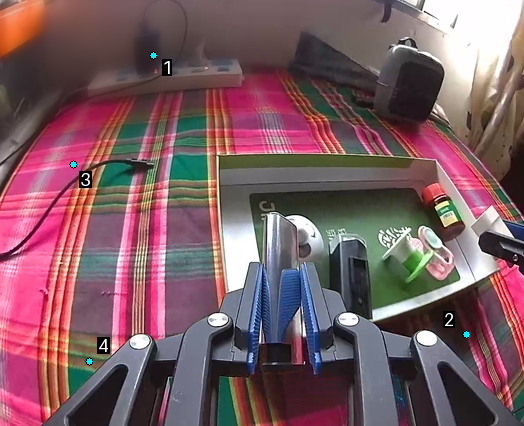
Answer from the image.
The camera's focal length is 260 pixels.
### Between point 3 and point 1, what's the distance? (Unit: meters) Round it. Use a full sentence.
A straight line from point 3 to point 1 would be 0.22 m long.

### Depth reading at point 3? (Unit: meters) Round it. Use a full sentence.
Measured from the camera, point 3 is 0.23 m away.

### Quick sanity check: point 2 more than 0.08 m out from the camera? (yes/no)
yes

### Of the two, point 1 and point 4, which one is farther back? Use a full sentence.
Between point 1 and point 4, the object deeper in the scene is point 1.

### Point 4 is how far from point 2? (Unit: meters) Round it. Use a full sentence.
The real-world distance between point 2 and point 4 is approximately 0.30 m.

